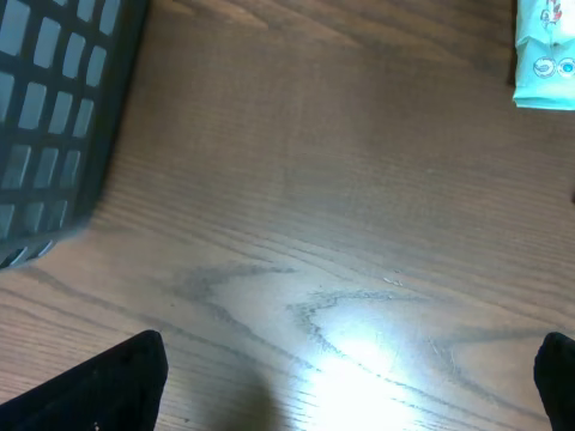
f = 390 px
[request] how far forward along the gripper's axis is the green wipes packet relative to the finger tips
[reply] Still 219 millimeters.
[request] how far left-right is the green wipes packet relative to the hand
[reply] Just about 153 millimeters to the right.
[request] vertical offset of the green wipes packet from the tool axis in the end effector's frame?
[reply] Around 70 millimeters up, I think.
